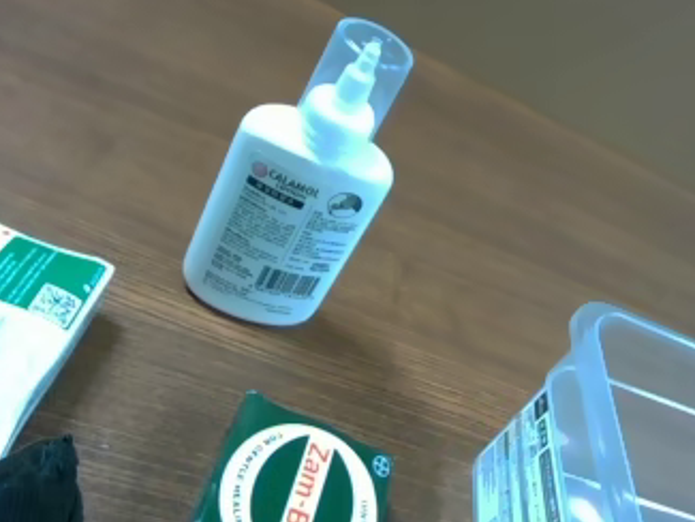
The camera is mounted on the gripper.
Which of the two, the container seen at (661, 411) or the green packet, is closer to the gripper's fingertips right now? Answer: green packet
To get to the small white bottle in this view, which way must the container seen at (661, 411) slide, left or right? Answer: left
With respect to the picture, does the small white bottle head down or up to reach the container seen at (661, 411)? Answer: down
